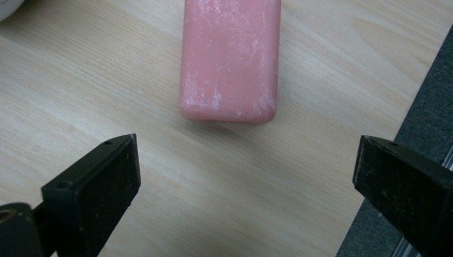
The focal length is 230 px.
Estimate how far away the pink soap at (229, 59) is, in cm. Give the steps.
Real size ≈ 5.0 cm
Edges: (182, 58), (278, 62)
Size in the image = √((278 − 182)² + (62 − 58)²) = 96 px
Depth = focal length × real size ÷ size in the image = 230 × 5.0 ÷ 96 = 12.0 cm
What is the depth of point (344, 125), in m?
0.15
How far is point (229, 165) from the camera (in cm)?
15.0
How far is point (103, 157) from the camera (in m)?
0.07
